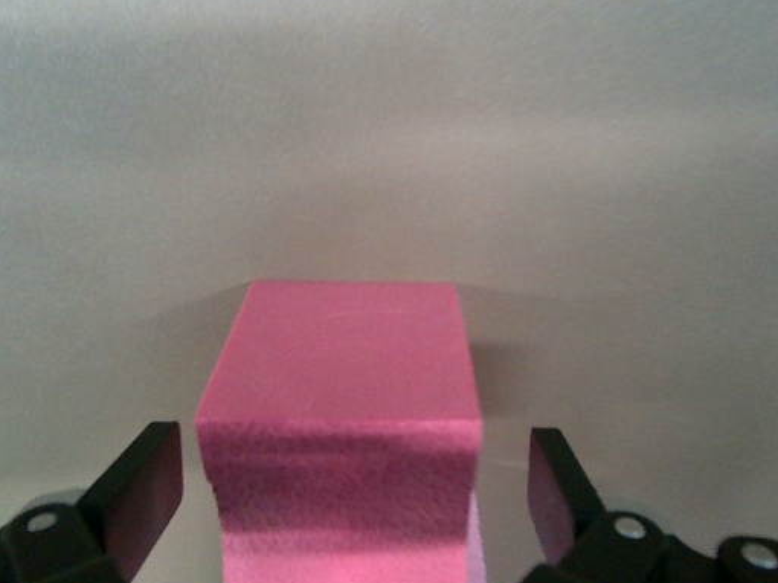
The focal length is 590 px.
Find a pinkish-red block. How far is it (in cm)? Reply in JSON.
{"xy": [339, 414], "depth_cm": 12.1}
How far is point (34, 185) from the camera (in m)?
0.16
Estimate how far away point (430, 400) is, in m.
0.12
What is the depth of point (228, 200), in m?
0.16
